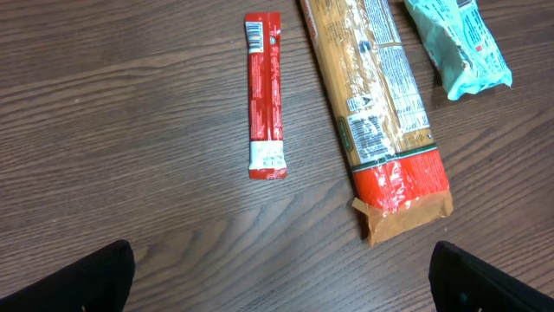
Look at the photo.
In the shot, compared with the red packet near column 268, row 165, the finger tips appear lower.
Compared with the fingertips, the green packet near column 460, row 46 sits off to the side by 17.4 cm right.
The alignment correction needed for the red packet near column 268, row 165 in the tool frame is 0.8 cm left and 4.5 cm down.
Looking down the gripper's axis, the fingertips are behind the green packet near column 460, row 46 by 21.4 cm.
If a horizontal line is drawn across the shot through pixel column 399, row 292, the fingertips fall above it.
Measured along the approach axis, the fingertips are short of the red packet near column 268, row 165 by 15.0 cm.
